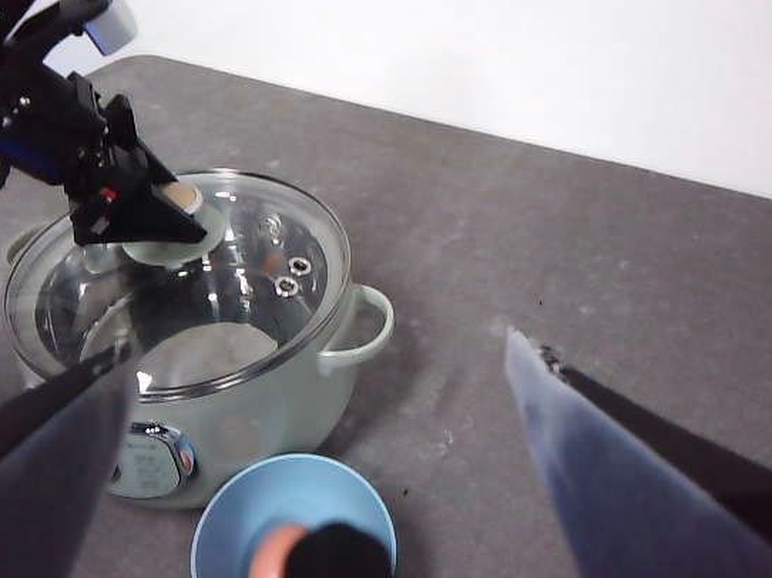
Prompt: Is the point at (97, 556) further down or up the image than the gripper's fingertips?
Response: In the image, the point at (97, 556) appears further down.

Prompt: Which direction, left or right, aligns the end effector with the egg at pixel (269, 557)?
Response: From what I can see, left.

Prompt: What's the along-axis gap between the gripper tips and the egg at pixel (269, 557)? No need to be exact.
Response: About 19 cm.

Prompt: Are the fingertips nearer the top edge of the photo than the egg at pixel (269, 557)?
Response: Yes.

